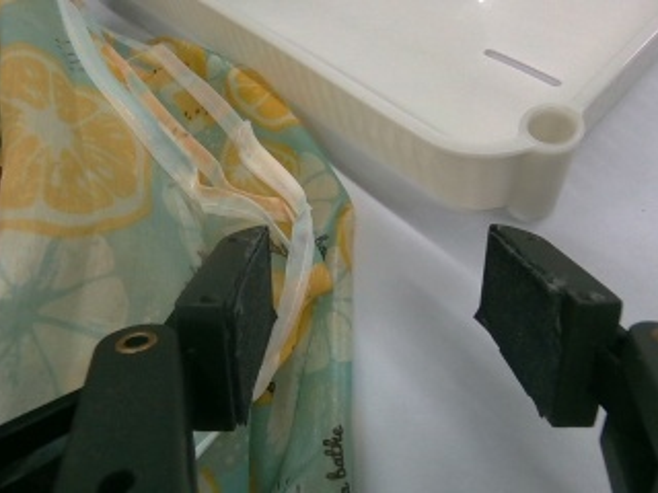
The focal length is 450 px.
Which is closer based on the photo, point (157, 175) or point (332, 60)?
point (157, 175)

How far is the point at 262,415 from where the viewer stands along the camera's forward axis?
0.13 meters

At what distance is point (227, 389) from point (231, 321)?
11 millimetres

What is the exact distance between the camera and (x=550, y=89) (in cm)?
16.7

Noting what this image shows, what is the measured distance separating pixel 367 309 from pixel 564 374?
0.265ft

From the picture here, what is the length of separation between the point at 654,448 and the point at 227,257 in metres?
0.07

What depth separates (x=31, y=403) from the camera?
0.09 m

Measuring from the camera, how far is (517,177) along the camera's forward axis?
130 millimetres

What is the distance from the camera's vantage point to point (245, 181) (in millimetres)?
138

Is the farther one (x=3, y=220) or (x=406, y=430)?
(x=406, y=430)

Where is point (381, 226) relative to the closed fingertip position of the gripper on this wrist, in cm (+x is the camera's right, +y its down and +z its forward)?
(0.4, -1.3, 5.0)

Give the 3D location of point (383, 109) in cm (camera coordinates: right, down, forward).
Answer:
(1.7, -4.2, 13.8)

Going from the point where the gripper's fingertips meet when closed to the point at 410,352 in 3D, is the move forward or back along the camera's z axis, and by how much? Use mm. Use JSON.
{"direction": "forward", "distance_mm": 25}

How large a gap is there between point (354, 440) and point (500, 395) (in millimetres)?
44

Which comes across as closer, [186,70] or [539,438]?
[539,438]

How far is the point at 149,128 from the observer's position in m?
0.13

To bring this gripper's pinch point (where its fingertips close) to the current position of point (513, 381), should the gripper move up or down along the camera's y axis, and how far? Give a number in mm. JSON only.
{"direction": "down", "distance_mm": 32}

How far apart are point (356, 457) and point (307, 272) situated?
0.185ft

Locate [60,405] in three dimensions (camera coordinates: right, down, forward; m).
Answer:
(-0.038, 0.023, 0.065)

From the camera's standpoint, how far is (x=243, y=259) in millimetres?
85

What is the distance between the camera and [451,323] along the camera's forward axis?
0.14 metres

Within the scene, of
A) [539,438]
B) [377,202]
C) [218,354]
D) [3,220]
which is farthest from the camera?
[377,202]

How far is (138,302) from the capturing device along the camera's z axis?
0.331 ft

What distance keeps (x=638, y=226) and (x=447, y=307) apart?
0.07 metres

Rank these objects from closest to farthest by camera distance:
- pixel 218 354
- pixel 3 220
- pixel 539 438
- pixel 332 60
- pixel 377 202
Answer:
pixel 218 354, pixel 3 220, pixel 539 438, pixel 377 202, pixel 332 60

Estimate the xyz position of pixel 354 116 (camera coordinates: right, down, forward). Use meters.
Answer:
(0.009, -0.046, 0.156)

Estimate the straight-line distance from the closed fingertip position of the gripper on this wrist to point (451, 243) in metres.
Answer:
0.05
